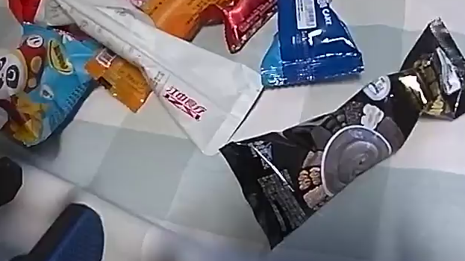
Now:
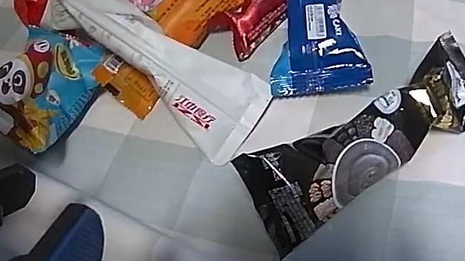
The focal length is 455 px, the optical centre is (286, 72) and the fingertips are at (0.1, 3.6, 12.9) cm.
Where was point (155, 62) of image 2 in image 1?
[146, 54]
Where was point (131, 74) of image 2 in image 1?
[124, 68]
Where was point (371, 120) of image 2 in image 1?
[360, 107]
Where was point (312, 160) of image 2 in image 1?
[301, 148]
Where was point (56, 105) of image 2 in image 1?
[49, 99]
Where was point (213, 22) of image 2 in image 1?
[205, 15]
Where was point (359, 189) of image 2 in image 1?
[349, 176]
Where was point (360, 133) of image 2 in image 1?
[349, 119]
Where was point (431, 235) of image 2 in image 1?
[423, 222]
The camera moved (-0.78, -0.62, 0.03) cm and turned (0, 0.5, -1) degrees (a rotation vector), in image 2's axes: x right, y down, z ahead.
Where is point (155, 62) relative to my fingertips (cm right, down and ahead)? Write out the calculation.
Same point in image 1: (146, 54)
Lens distortion: too large to triangulate
Estimated depth ~ 24.8 cm
Right of the camera ~ -7.3 cm
Down from the camera ~ -0.5 cm
From the fingertips = (right, down, depth) - fingertips = (-7.3, -0.5, 24.8) - (0.1, 3.6, 12.9) = (-7.4, -4.1, 11.9) cm
Is that point where the fingertips would close? no
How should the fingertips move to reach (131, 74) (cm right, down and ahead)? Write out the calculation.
Same point in image 1: (124, 68)
Lens distortion: too large to triangulate
Estimated depth ~ 27.5 cm
Right of the camera ~ -9.7 cm
Down from the camera ~ 0.2 cm
From the fingertips = (right, down, depth) - fingertips = (-9.7, 0.2, 27.5) - (0.1, 3.6, 12.9) = (-9.8, -3.4, 14.6) cm
Is that point where the fingertips would close? no
